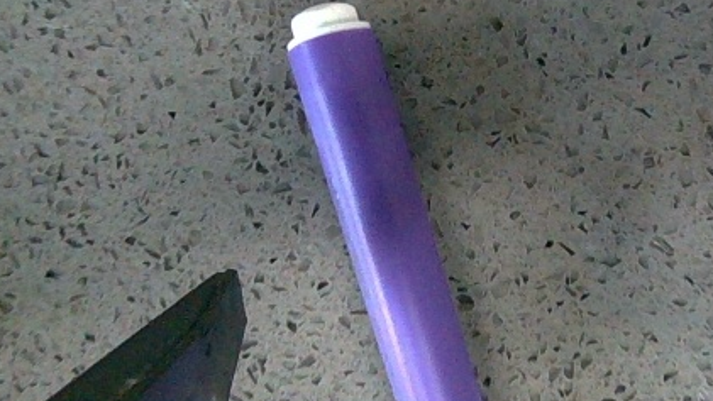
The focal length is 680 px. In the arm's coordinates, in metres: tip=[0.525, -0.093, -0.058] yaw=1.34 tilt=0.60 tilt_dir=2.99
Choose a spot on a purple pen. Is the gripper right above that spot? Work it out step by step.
Purple pen: at (336, 56)
Going straight down, the gripper lands at: (499, 281)
Error right in the picture ≈ -0.029 m
Error up in the picture ≈ 0.038 m
Picture right, in the arm's axes = (cos(yaw), sin(yaw)) = (cos(1.34), sin(1.34)) = (0.229, 0.973)
Picture up, in the arm's axes = (-sin(yaw), cos(yaw)) = (-0.973, 0.229)
Move = error right * picture right + error up * picture up = -0.029 * (0.229, 0.973) + 0.038 * (-0.973, 0.229) = (-0.044, -0.020) m
New position = tip + move = (0.525, -0.093) + (-0.044, -0.020) = (0.481, -0.113) m
Distance to move = sqrt((-0.044)^2 + (-0.020)^2) = 0.048 m
Lined up (within 0.02 m)? 0.048 >= 0.02, so no
